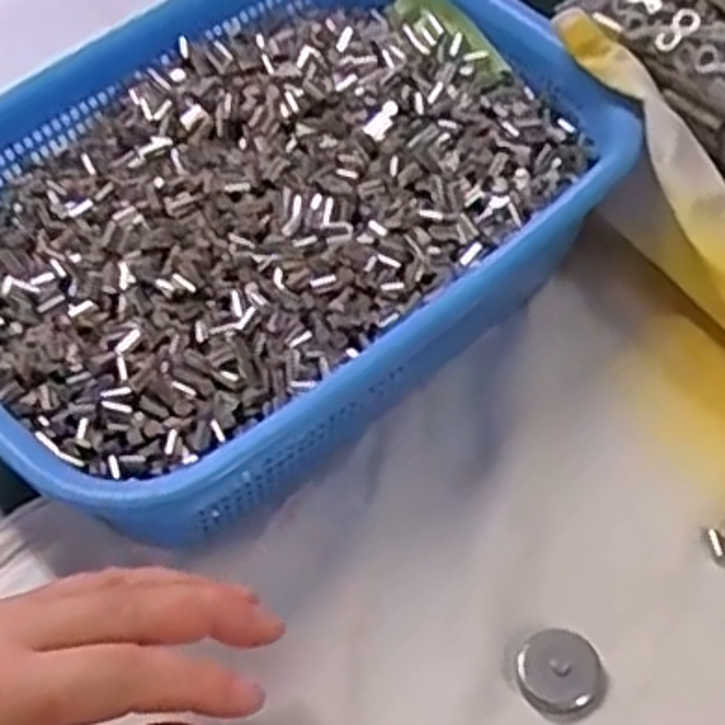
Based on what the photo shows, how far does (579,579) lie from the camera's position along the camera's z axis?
0.40 meters

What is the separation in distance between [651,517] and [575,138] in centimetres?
16.5

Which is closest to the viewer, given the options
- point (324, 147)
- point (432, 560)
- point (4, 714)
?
point (4, 714)

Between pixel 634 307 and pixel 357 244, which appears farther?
pixel 634 307

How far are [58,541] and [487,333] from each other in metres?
0.20

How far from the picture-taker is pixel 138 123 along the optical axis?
477 millimetres

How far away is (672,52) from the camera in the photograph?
0.44 m

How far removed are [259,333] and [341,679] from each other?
13.1 cm

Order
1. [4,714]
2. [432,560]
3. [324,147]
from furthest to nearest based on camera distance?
[324,147], [432,560], [4,714]

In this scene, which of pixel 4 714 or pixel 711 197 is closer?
pixel 4 714

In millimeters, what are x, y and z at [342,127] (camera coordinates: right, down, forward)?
(-8, -97, 473)

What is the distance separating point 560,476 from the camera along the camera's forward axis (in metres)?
0.42

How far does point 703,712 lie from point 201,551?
0.635ft

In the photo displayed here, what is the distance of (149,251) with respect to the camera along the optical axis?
1.403 ft

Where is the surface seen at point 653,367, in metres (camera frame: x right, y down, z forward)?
(0.123, 0.002, 0.455)

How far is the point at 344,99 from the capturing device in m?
0.48

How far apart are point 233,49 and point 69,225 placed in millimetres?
110

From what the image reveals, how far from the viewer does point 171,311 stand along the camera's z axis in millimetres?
412

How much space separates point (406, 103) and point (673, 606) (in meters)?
0.23

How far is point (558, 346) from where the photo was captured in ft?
1.52

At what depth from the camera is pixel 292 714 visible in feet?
1.21

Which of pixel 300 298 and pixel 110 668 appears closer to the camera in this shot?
pixel 110 668

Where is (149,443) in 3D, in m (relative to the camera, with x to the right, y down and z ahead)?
(-0.077, 0.030, 0.396)
